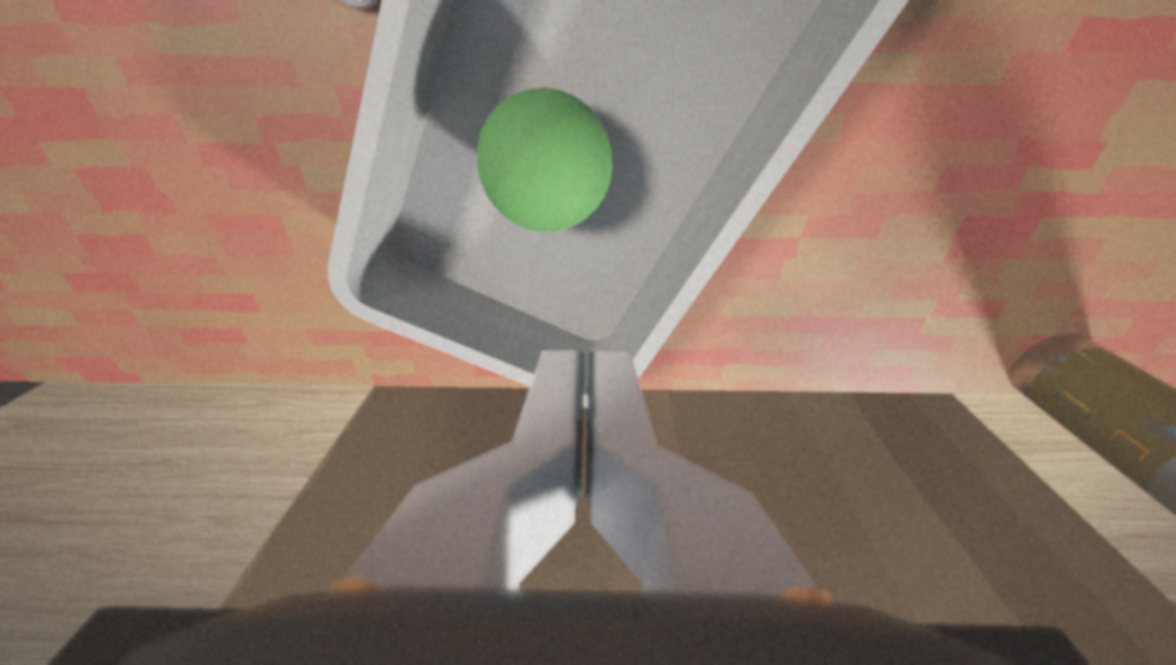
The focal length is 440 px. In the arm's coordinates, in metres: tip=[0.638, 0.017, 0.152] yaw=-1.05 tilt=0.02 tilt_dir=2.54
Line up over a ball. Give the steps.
Ball: pixel (544, 160)
Going straight down, the gripper lands at: (595, 194)
Offset right in the image ~ -0.018 m
Offset up in the image ~ 0.027 m
Image right, in the arm's axes = (cos(yaw), sin(yaw)) = (cos(-1.05), sin(-1.05)) = (0.498, -0.867)
Image up, in the arm's axes = (-sin(yaw), cos(yaw)) = (0.867, 0.498)
Move = offset right * image right + offset up * image up = -0.018 * (0.498, -0.867) + 0.027 * (0.867, 0.498) = (0.014, 0.029) m
Target = tip + move = (0.638, 0.017) + (0.014, 0.029) = (0.652, 0.046) m
Length of the move = sqrt(0.014**2 + 0.029**2) = 0.032 m
Lined up before the move (within 0.02 m)? 0.032 >= 0.02, so no
